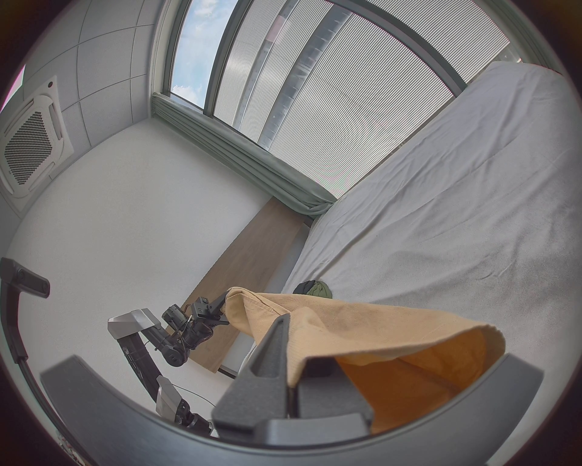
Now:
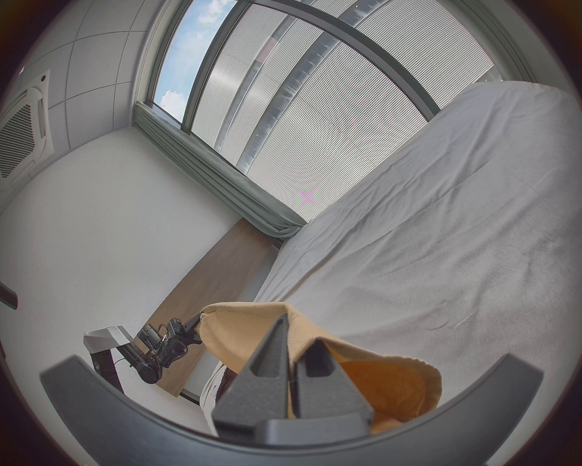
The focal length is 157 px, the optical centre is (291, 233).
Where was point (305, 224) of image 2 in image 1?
[335, 200]
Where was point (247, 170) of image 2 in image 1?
[275, 149]
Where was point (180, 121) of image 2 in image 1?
[201, 107]
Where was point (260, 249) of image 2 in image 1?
[292, 227]
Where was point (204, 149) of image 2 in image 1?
[230, 131]
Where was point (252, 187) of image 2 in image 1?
[282, 165]
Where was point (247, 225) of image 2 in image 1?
[278, 203]
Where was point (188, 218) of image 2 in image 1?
[220, 200]
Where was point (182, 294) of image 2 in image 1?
[220, 272]
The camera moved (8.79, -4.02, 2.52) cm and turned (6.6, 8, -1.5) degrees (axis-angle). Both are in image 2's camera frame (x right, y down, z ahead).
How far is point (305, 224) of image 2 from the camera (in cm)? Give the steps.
Same point in image 1: (335, 200)
Lens distortion: small
Corrected for the turn = (335, 200) rotated by (-6.6, -8, 1.5) degrees = (312, 220)
Shift in x = 312 - 305 = 7 px, too small to triangulate
Depth by eye ≈ 146.0 cm
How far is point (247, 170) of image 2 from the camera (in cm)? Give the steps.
Same point in image 1: (275, 149)
Lens distortion: too large to triangulate
Depth by eye ≈ 137.0 cm
